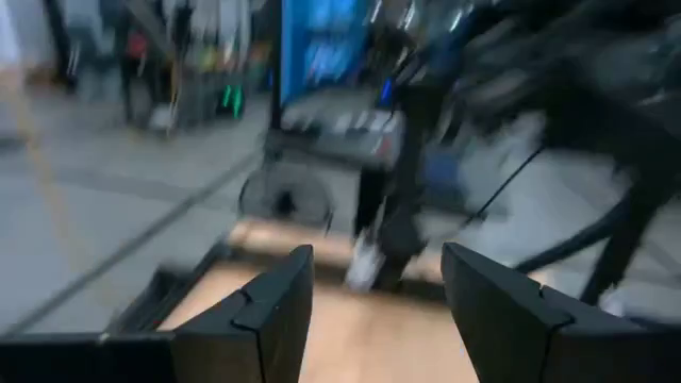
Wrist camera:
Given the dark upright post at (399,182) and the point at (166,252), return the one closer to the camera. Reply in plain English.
Between the dark upright post at (399,182) and the point at (166,252), the one closer to the camera is the dark upright post at (399,182).
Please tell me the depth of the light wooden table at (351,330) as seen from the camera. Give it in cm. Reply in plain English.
The distance from the camera to the light wooden table at (351,330) is 58.7 cm.
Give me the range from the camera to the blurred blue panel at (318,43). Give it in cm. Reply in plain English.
The distance from the camera to the blurred blue panel at (318,43) is 107.9 cm.
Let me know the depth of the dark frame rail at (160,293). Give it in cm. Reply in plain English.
The distance from the camera to the dark frame rail at (160,293) is 63.7 cm.
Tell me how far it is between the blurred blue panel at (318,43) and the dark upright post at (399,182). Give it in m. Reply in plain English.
The blurred blue panel at (318,43) and the dark upright post at (399,182) are 0.674 m apart.
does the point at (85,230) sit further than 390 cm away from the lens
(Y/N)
N
